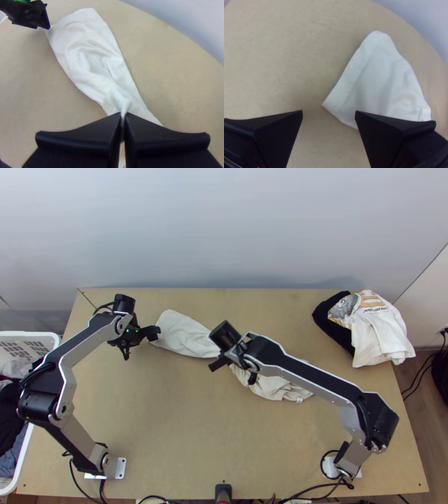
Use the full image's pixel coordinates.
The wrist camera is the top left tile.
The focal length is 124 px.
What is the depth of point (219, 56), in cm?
37.4
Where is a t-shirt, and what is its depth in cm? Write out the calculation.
Position in the image: (89, 54)
Endpoints: (79, 89), (125, 64)
Apparent span = √((125 - 79)² + (89 - 64)²) = 52 px
Physical span ≈ 10.8 cm
Depth = focal length · physical span / apparent span = 124 · 10.8 / 52 = 25.8 cm
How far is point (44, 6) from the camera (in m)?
0.187
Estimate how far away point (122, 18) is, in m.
0.341
